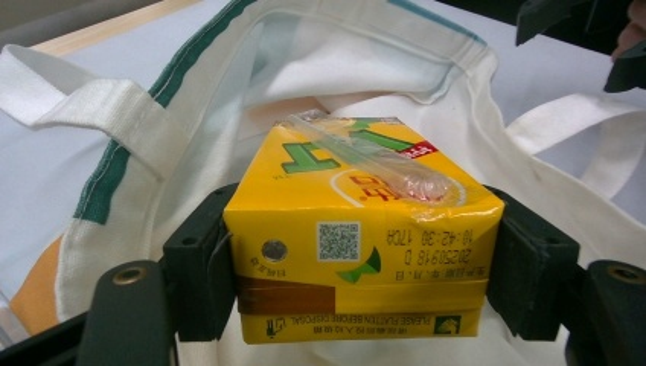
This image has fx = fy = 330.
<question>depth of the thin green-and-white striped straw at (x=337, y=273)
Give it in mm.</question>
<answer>I can't tell, because I don't see any thin green-and-white striped straw.</answer>
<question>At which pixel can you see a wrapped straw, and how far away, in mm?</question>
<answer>(x=366, y=156), 94 mm</answer>
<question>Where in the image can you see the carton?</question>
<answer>(x=358, y=244)</answer>
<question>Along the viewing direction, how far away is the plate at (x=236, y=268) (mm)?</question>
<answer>This image doesn't seem to have a plate in it.</answer>
